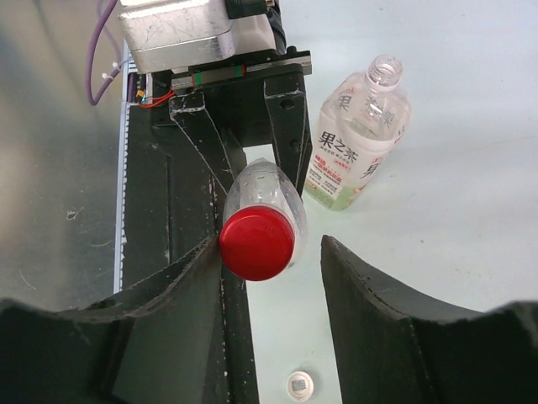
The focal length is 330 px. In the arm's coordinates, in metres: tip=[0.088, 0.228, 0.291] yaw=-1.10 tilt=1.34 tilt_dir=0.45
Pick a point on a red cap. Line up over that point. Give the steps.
Red cap: at (256, 241)
Where the gripper would land: (270, 241)
Gap right in the image ≈ -0.007 m
Gap up in the image ≈ -0.004 m
Image right, in the arm's axes = (cos(yaw), sin(yaw)) = (cos(-1.10), sin(-1.10)) = (0.454, -0.891)
Image up, in the arm's axes = (-sin(yaw), cos(yaw)) = (0.891, 0.454)
Move = gap right * image right + gap up * image up = -0.007 * (0.454, -0.891) + (-0.004) * (0.891, 0.454) = (-0.007, 0.004) m
Target = tip + move = (0.088, 0.228) + (-0.007, 0.004) = (0.081, 0.232) m
Distance to move = sqrt((-0.007)^2 + 0.004^2) = 0.008 m
Lined up before the move (within 0.02 m)? 0.008 < 0.02, so yes
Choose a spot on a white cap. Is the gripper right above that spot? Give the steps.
White cap: at (299, 383)
Where the gripper would land: (270, 241)
Gap right in the image ≈ 0.049 m
Gap up in the image ≈ -0.073 m
Image right, in the arm's axes = (cos(yaw), sin(yaw)) = (cos(-1.10), sin(-1.10)) = (0.454, -0.891)
Image up, in the arm's axes = (-sin(yaw), cos(yaw)) = (0.891, 0.454)
Move = gap right * image right + gap up * image up = 0.049 * (0.454, -0.891) + (-0.073) * (0.891, 0.454) = (-0.043, -0.077) m
Target = tip + move = (0.088, 0.228) + (-0.043, -0.077) = (0.045, 0.151) m
Distance to move = sqrt((-0.043)^2 + (-0.077)^2) = 0.088 m
Lined up (within 0.02 m)? 0.088 >= 0.02, so no
